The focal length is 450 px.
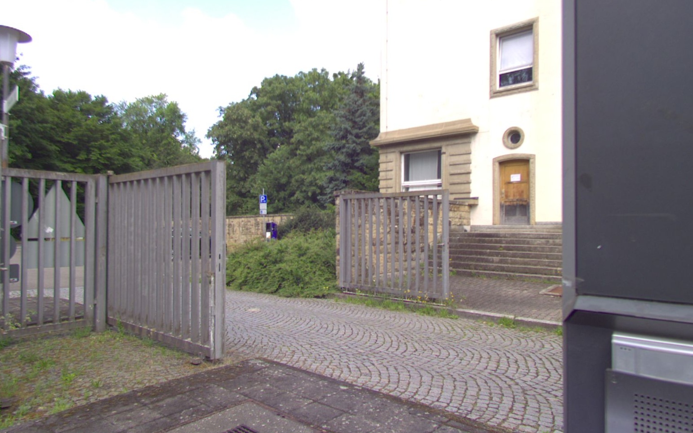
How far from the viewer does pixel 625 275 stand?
1025 centimetres

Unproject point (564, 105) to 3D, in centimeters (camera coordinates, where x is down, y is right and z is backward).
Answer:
(-327, 659, -1413)

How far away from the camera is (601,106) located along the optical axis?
13.5 metres

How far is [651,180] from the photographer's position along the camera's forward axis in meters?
12.7

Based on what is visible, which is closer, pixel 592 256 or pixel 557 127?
pixel 592 256

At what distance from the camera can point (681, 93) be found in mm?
12368

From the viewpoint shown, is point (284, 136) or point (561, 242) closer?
point (561, 242)

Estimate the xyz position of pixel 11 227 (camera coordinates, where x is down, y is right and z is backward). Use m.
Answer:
(1.10, -33.00, -42.05)

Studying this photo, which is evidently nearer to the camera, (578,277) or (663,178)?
(578,277)

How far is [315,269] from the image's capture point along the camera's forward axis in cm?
1128

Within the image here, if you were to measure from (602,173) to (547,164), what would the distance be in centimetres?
150

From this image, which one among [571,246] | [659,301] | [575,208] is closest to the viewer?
[659,301]

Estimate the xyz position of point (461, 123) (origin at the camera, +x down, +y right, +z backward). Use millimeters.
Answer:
(-3173, 4000, -16093)

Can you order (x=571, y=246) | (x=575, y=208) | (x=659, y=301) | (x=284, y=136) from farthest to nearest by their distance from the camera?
(x=284, y=136) > (x=575, y=208) > (x=571, y=246) > (x=659, y=301)

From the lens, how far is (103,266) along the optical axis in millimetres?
6189

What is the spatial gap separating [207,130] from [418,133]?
4099cm

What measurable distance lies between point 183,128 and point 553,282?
2622 inches

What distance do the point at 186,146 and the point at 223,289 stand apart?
64810 mm

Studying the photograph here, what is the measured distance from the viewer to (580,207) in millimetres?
13805

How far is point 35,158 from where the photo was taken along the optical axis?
4781cm

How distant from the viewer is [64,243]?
5897mm

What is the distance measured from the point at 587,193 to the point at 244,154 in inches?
1561

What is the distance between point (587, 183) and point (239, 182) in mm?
45799
